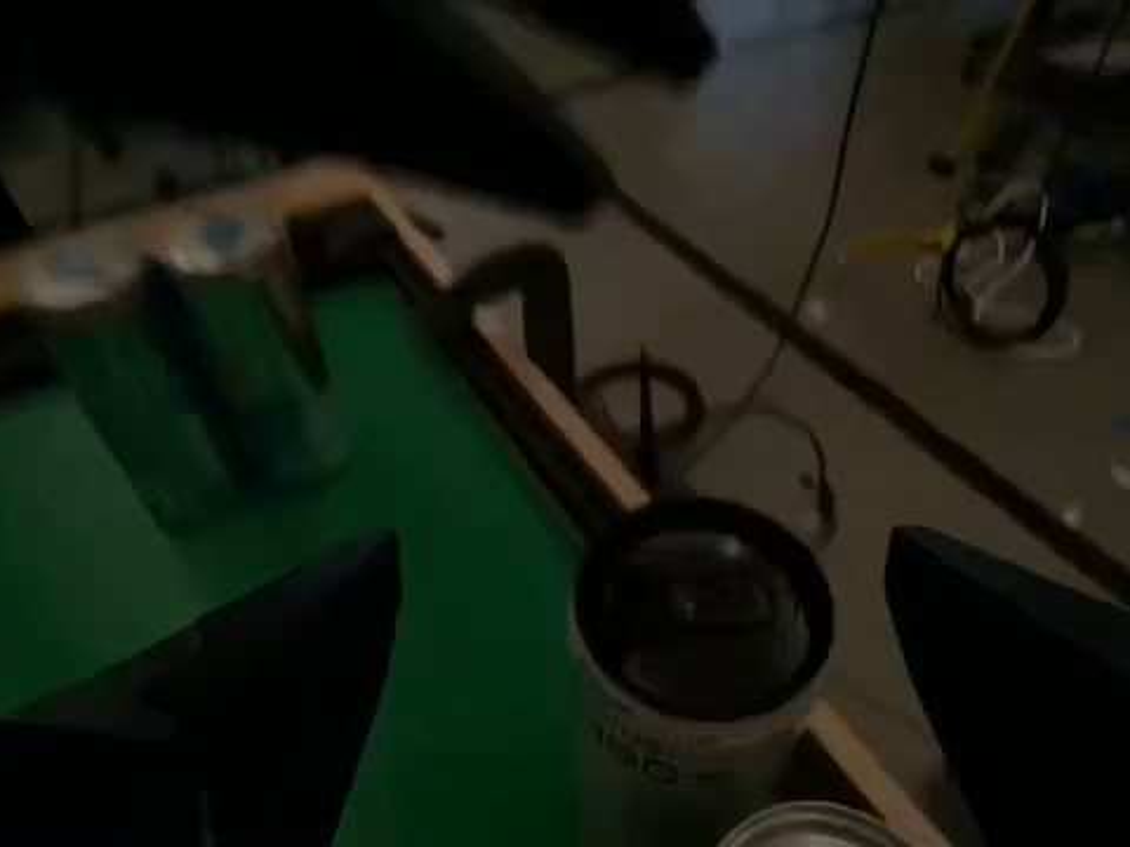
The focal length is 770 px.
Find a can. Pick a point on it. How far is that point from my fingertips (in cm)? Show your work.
Where the fingertips would meet: pixel (624, 557), depth ≈ 10.9 cm
Can: pixel (229, 259), depth ≈ 30.6 cm
Forward = object depth - fingertip depth = 30.6 - 10.9 = 19.7 cm
Right of the fingertips ≈ -14.0 cm
Down from the fingertips ≈ -8.6 cm
Straight-line distance = sqrt(forward^2 + right^2 + down^2) = sqrt(19.7^2 + (-14.0)^2 + (-8.6)^2) = 25.7 cm
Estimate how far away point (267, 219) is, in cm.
32.6
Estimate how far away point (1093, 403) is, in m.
1.627
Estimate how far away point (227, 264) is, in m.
0.305
